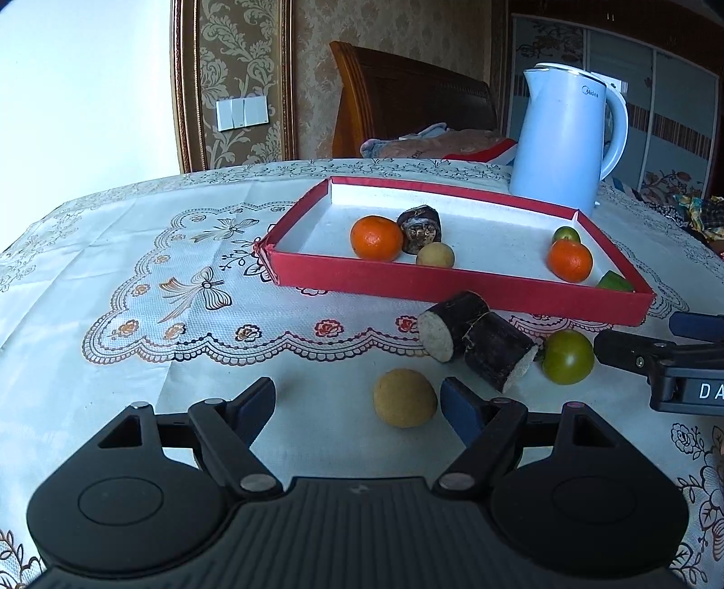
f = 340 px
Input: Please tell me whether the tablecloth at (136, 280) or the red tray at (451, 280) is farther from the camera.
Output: tablecloth
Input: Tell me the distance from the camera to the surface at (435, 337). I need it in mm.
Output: 190
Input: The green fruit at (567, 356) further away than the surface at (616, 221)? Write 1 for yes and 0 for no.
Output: 0
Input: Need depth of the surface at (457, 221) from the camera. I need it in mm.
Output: 363
